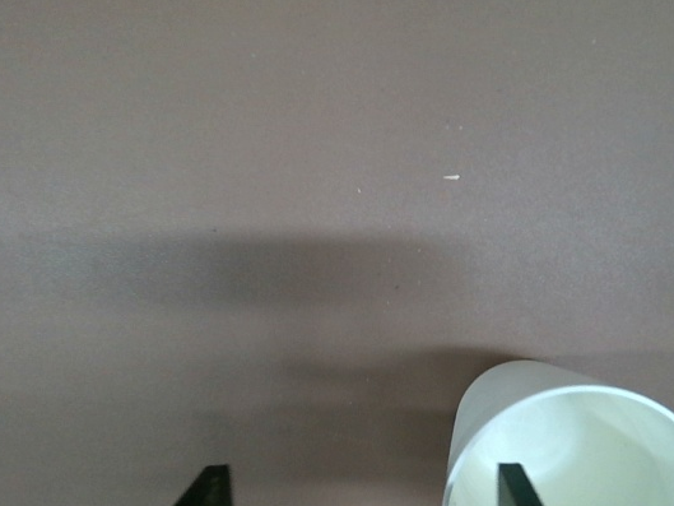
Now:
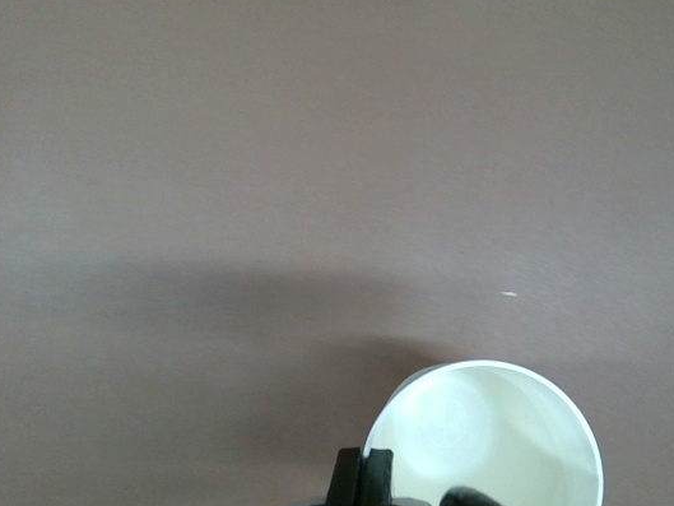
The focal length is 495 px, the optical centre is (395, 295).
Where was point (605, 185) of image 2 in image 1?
[562, 27]
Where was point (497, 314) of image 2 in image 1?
[438, 203]
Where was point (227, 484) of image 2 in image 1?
[140, 433]
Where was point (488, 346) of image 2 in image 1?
[430, 243]
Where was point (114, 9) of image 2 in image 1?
out of view
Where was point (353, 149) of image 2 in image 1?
[243, 13]
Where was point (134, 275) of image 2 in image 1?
[0, 197]
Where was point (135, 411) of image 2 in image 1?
[25, 357]
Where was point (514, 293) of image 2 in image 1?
[456, 176]
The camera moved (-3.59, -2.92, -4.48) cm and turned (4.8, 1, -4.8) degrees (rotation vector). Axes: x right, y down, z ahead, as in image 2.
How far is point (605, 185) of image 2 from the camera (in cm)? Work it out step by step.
Match in image 1: (562, 27)
Lens distortion: small
Corrected for the turn = (562, 27) rotated by (-4.8, -1, 4.8) degrees = (565, 93)
Parallax in y = 93 − 185 = -92 px
Pixels from centre = 93 − 295 = -202 px
Depth = (focal length × move down − pixels from centre × move ahead) / parallax = (495 × (-2.92) − (-202) × (-4.48)) / (-92) = (-1445.4 − 904.96) / (-92) = -2350.36 / (-92) = 25.5 cm
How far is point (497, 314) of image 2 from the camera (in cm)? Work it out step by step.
Match in image 1: (438, 203)
Lens distortion: small
Corrected for the turn = (438, 203) rotated by (-4.8, -1, 4.8) degrees = (435, 249)
Parallax in y = 249 − 314 = -65 px
Pixels from centre = 249 − 295 = -46 px
Depth = (focal length × move down − pixels from centre × move ahead) / parallax = (495 × (-2.92) − (-46) × (-4.48)) / (-65) = (-1445.4 − 206.08) / (-65) = -1651.48 / (-65) = 25.4 cm
